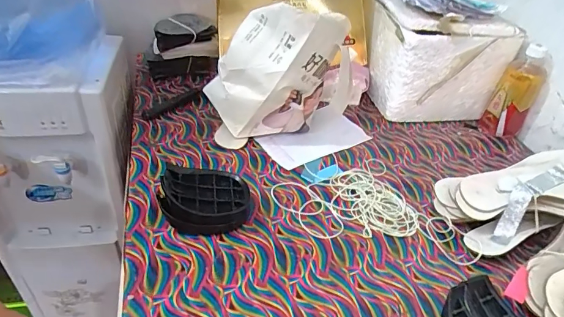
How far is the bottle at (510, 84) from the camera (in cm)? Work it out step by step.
Opposite edges: (542, 45), (493, 135)
Actual size ≈ 19.9 cm
Apparent size = √((542 - 493)² + (135 - 45)²) = 102 px
Focal length ≈ 390 px
Distance = focal length · actual size / apparent size = 390 · 19.9 / 102 = 76.1 cm
